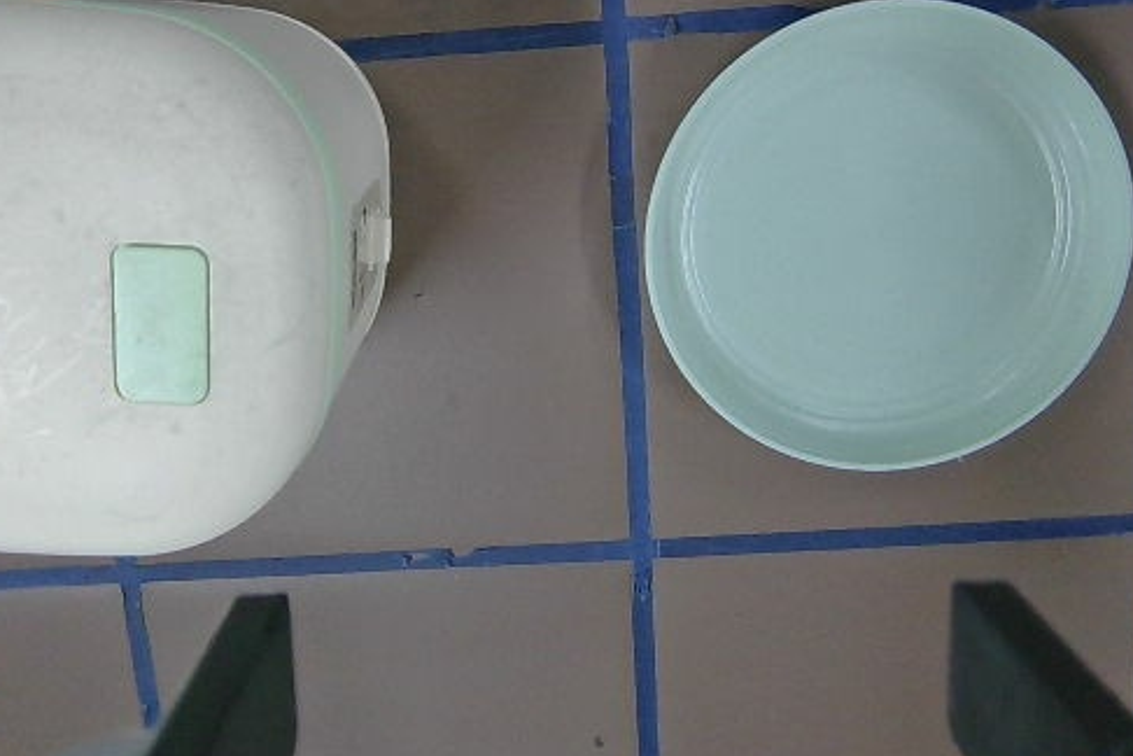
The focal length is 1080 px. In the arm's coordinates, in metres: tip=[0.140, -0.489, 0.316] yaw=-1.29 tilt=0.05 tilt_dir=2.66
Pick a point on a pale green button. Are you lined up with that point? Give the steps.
Pale green button: pixel (159, 278)
Spot straight below the gripper: (589, 240)
Gap right in the picture ≈ -0.118 m
Gap up in the picture ≈ 0.025 m (measured parallel to the ground, though from here the point appears below the landing spot)
Picture right, in the arm's axes = (cos(yaw), sin(yaw)) = (cos(-1.29), sin(-1.29)) = (0.277, -0.961)
Picture up, in the arm's axes = (-sin(yaw), cos(yaw)) = (0.961, 0.277)
Move = gap right * picture right + gap up * picture up = -0.118 * (0.277, -0.961) + 0.025 * (0.961, 0.277) = (-0.009, 0.120) m
Goal = tip + move = (0.140, -0.489) + (-0.009, 0.120) = (0.131, -0.369) m
Distance to move = sqrt((-0.009)^2 + 0.120^2) = 0.120 m
Lined up (within 0.02 m)? 0.120 >= 0.02, so no
